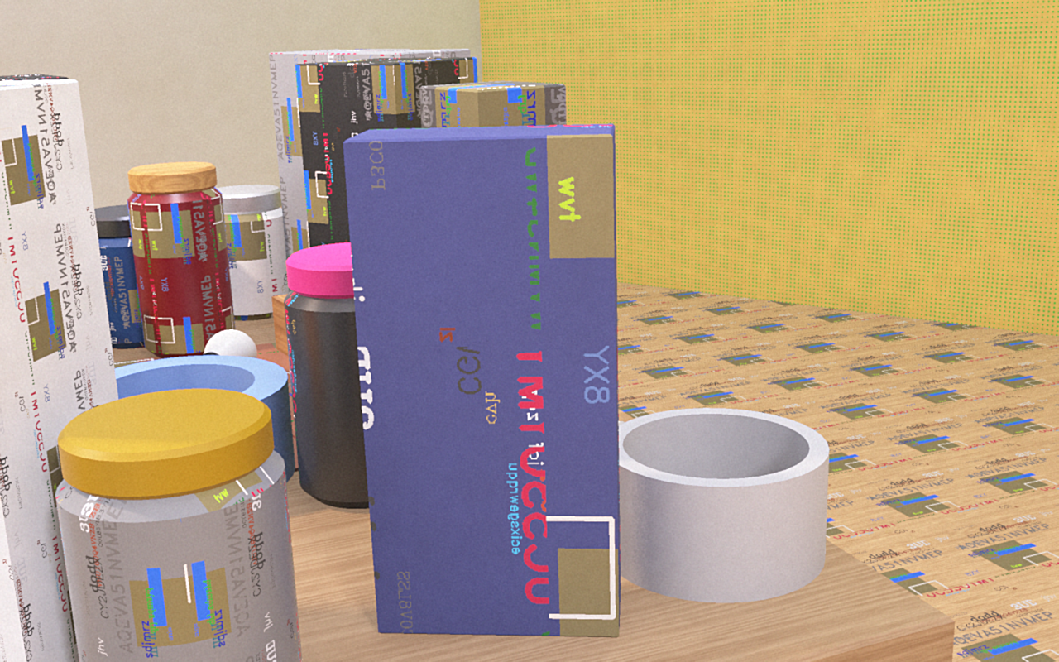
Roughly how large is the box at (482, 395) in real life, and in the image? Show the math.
True size: about 18.5 cm
Opposite edges: (479, 126), (485, 635)
Apparent size = sqrt((485 - 479)^2 + (635 - 126)^2) = 509 px
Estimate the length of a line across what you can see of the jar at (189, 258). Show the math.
True size: about 6.0 cm
Opposite edges: (135, 264), (227, 254)
Apparent size = sqrt((227 - 135)^2 + (264 - 254)^2) = 93 px
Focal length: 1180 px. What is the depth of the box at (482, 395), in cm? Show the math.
Distance = focal length * true size / apparent size = 1180 * 18.5 / 509 = 42.9 cm
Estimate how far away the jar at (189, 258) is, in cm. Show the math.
Distance = focal length * true size / apparent size = 1180 * 6.0 / 93 = 76.1 cm
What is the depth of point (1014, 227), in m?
3.50
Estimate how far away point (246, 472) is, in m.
0.36
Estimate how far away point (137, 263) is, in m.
0.79
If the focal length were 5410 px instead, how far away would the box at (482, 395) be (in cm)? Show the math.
Distance = focal length * true size / apparent size = 5410 * 18.5 / 509 = 196.6 cm
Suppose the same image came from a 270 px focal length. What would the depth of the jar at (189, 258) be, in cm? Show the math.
Distance = focal length * true size / apparent size = 270 * 6.0 / 93 = 17.4 cm
